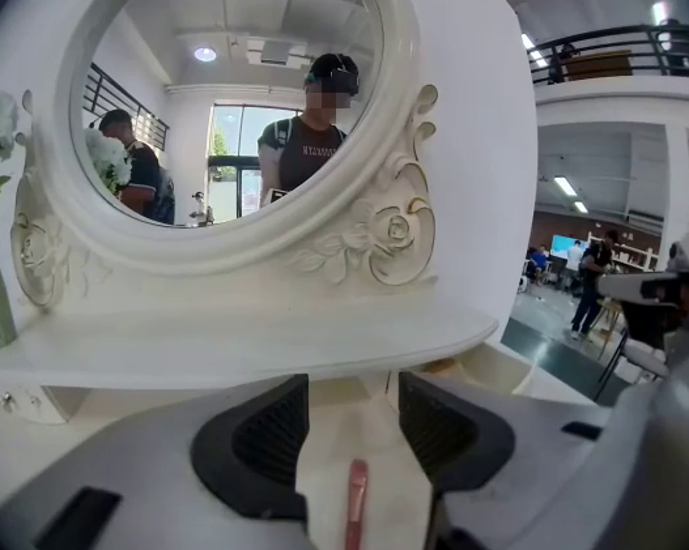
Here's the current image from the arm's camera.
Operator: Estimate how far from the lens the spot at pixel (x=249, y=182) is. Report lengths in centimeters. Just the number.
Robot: 21.9
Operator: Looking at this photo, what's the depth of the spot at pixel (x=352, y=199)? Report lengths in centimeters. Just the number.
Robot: 22.9
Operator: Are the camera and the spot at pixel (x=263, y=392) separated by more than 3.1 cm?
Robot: yes
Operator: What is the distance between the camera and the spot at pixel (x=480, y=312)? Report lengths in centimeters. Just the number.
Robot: 25.0
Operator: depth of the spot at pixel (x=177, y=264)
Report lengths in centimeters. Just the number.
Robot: 17.7
